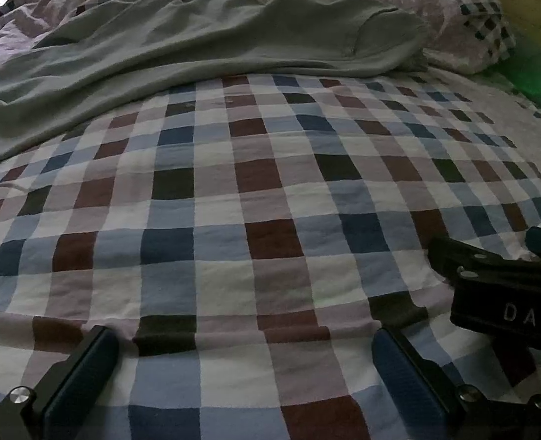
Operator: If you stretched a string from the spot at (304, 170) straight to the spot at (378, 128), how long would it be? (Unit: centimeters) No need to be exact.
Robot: about 9 centimeters
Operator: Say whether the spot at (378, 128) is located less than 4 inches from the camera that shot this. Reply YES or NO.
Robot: NO
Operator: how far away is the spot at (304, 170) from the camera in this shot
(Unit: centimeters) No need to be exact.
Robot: about 18 centimeters
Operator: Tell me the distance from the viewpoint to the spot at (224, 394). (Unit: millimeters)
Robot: about 91 millimeters
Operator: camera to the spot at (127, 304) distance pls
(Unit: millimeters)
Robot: about 113 millimeters
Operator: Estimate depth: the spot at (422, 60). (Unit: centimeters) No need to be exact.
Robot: about 37 centimeters
